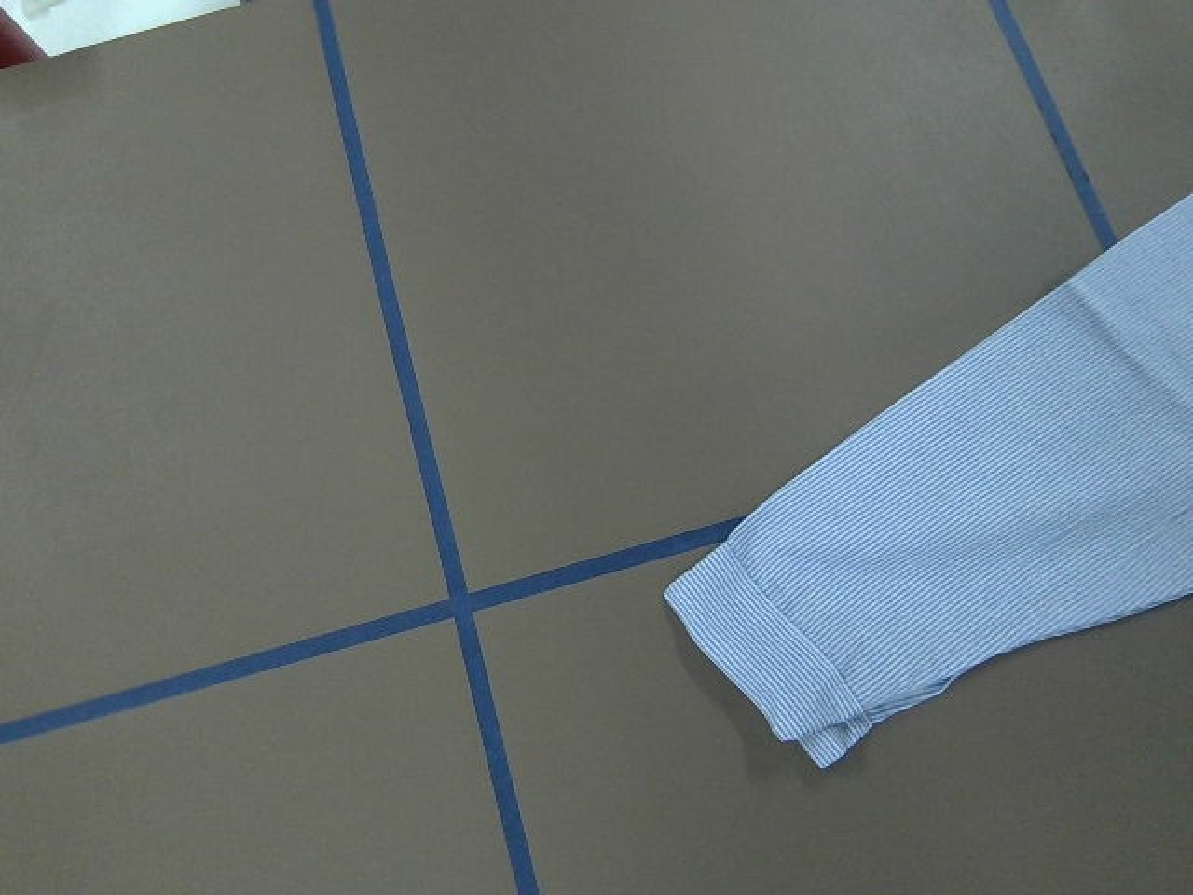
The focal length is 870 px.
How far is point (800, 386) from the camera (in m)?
0.475
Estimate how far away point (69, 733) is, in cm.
44.5
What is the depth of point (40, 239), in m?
0.510
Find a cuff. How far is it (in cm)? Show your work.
Location: (752, 642)
Opposite edges: (692, 571), (847, 749)
Apparent span = sqrt((847 - 692)^2 + (749 - 571)^2) = 236 px
Physical span ≈ 11.4 cm
Distance = focal length * physical span / apparent span = 870 * 11.4 / 236 = 42.0 cm
